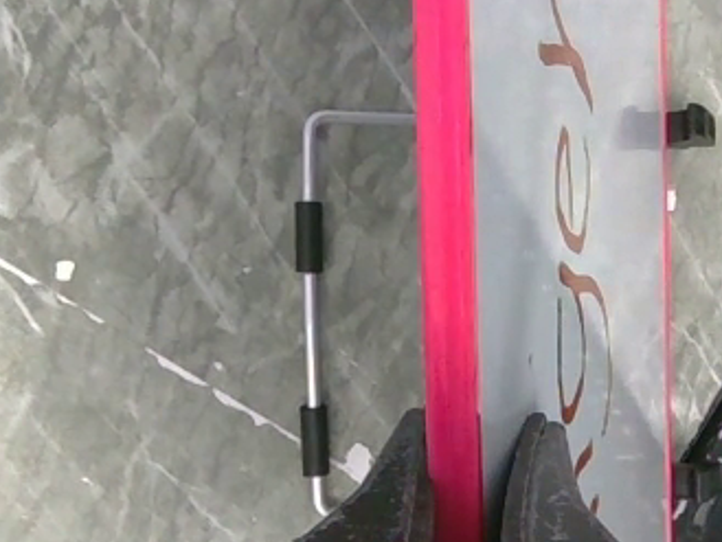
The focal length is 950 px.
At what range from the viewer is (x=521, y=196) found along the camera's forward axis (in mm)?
139

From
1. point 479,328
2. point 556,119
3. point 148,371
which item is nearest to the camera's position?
point 479,328

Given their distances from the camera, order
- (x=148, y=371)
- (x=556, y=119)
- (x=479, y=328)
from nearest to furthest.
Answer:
(x=479, y=328) < (x=556, y=119) < (x=148, y=371)

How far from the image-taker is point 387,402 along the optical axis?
0.373 metres

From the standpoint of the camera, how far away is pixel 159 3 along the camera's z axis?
0.352 meters

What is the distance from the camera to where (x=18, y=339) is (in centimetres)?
34.1

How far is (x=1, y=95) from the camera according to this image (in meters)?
0.340

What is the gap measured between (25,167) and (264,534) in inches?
6.03

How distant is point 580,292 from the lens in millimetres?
190

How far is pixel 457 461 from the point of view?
0.362 ft

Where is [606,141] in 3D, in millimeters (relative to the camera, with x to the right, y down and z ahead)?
(61, -32, 230)

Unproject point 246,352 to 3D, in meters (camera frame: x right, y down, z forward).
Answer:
(-0.040, 0.030, 0.360)

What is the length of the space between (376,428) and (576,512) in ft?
0.894

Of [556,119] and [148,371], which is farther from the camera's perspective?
[148,371]

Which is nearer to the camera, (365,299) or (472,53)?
(472,53)

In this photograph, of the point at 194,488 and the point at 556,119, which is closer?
the point at 556,119

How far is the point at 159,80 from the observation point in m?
0.352

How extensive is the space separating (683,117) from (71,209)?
0.785ft

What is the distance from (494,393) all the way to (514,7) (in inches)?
2.21

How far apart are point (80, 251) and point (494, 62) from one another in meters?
0.247

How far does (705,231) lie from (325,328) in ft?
0.582

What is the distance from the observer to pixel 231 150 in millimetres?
358

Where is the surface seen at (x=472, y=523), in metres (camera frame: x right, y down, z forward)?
(0.013, 0.029, 0.108)
